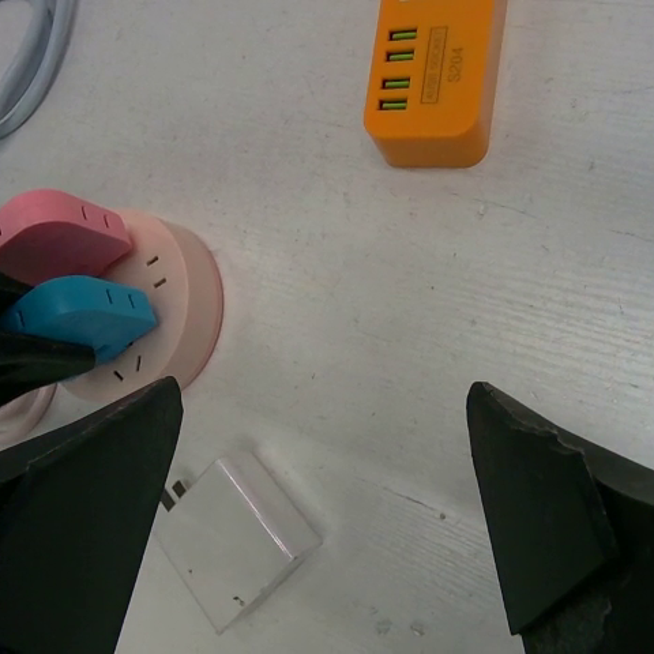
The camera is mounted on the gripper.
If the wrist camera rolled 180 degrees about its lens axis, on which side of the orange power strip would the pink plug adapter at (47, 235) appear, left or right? Right
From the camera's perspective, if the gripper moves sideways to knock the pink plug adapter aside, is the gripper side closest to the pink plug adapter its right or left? Left
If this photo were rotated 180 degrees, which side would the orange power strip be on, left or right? Left
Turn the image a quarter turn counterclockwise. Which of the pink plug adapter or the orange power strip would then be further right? The pink plug adapter
